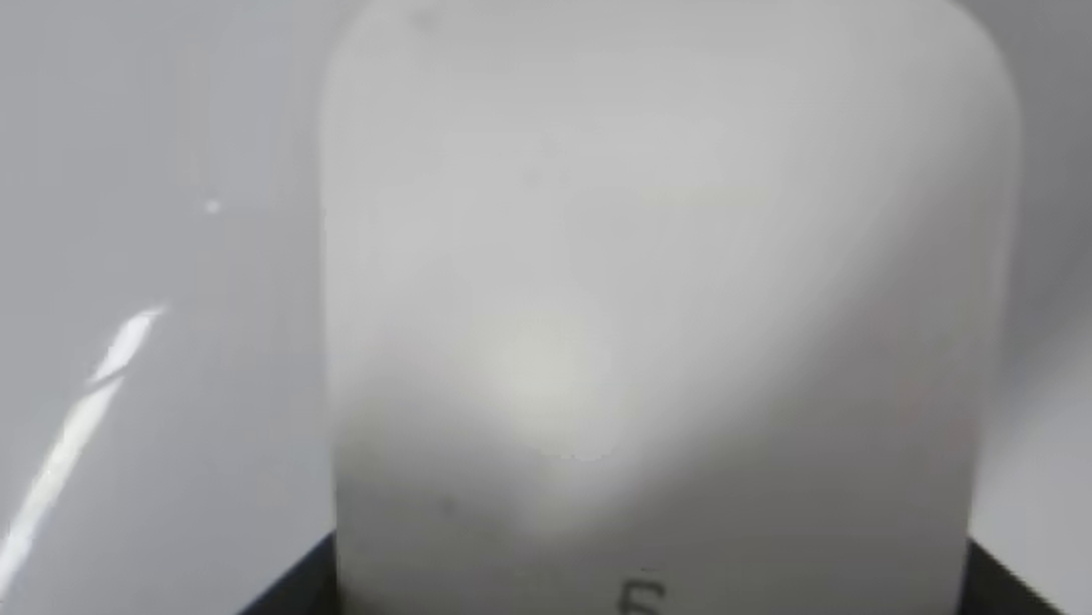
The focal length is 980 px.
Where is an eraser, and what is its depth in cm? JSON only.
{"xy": [662, 433], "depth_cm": 9.0}
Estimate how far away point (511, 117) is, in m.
0.09
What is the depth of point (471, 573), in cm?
9.3
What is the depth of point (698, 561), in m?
0.09
